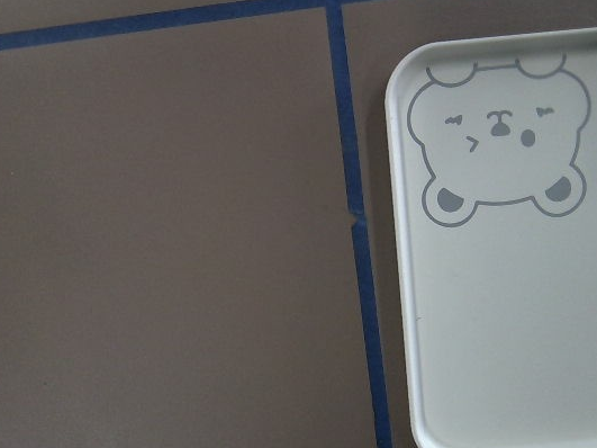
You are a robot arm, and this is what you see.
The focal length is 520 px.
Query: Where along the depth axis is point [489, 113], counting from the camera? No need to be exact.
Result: As far as I can tell, point [489, 113] is 33 centimetres from the camera.
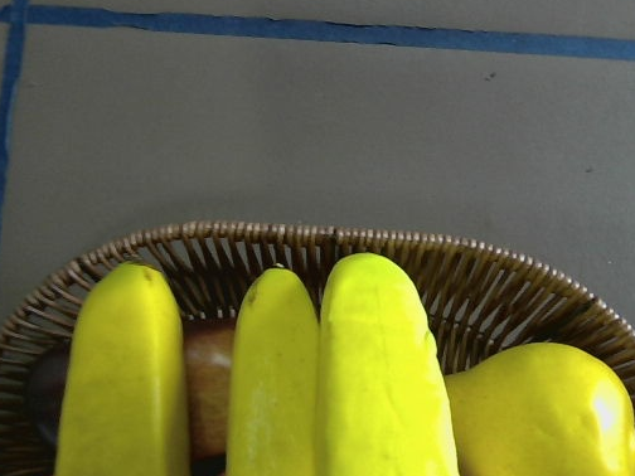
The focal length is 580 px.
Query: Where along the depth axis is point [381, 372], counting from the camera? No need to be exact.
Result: As far as I can tell, point [381, 372] is 14 centimetres from the camera.
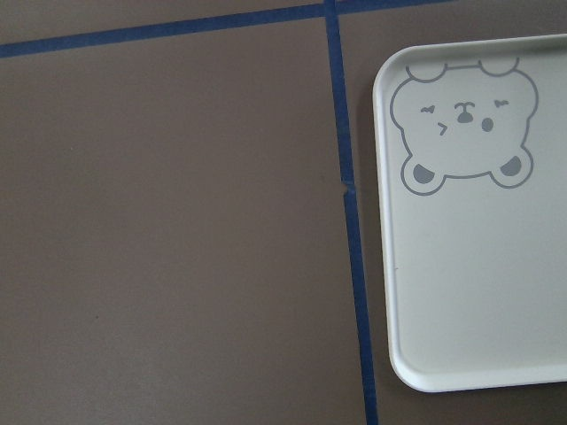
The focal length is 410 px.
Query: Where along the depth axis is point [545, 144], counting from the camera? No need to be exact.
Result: As far as I can tell, point [545, 144] is 32 centimetres from the camera.
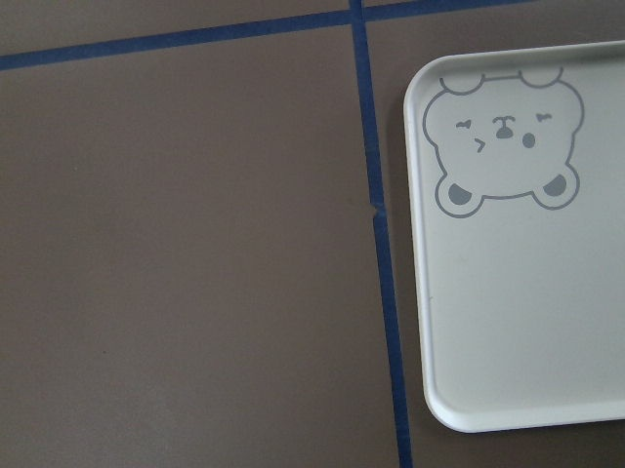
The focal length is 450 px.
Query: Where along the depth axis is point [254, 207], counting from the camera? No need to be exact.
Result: As far as I can tell, point [254, 207] is 33 centimetres from the camera.
